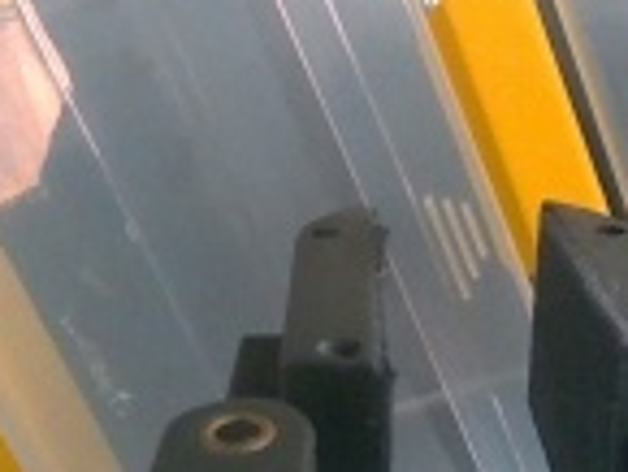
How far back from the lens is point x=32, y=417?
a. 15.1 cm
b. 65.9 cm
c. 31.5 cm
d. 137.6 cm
a
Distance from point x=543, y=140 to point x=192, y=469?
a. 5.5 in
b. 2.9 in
b
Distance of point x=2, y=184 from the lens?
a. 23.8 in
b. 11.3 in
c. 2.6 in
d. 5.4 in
d
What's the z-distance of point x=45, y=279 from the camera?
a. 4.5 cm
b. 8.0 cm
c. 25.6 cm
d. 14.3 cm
d
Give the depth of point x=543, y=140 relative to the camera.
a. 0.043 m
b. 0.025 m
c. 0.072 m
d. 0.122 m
d
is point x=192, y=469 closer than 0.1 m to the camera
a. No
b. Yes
b
